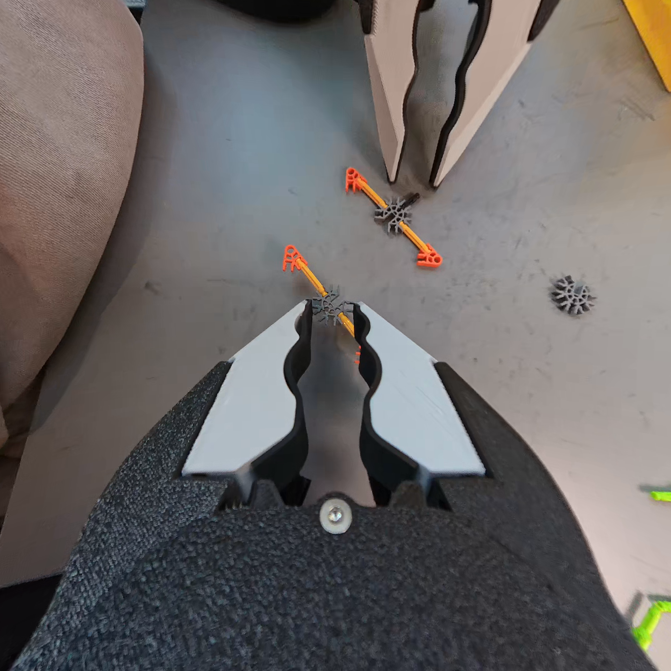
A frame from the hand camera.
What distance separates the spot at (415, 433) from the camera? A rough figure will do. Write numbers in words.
seven centimetres
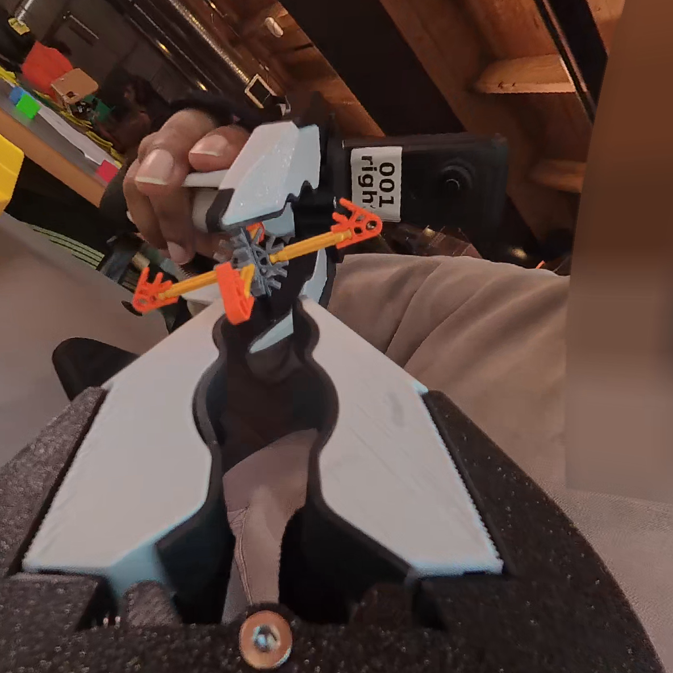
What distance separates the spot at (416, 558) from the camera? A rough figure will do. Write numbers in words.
seven centimetres
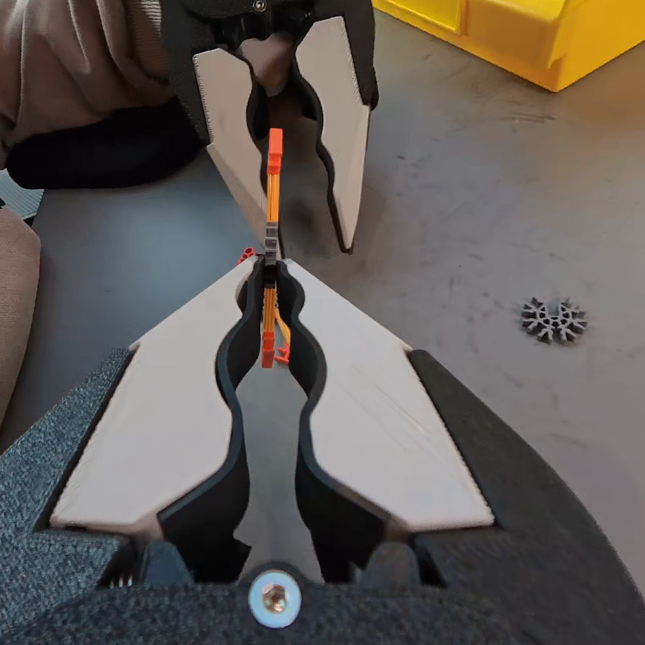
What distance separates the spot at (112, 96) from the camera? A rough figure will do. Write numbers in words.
thirty-one centimetres
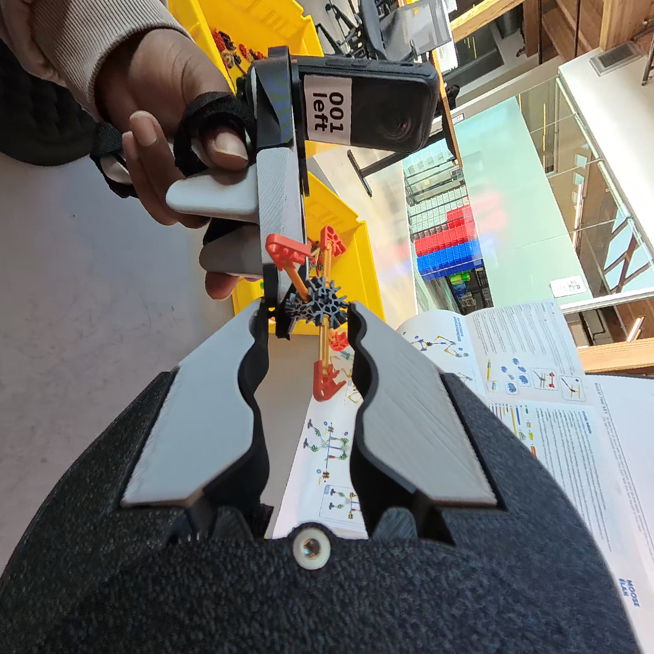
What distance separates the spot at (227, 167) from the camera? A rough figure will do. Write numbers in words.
fifteen centimetres
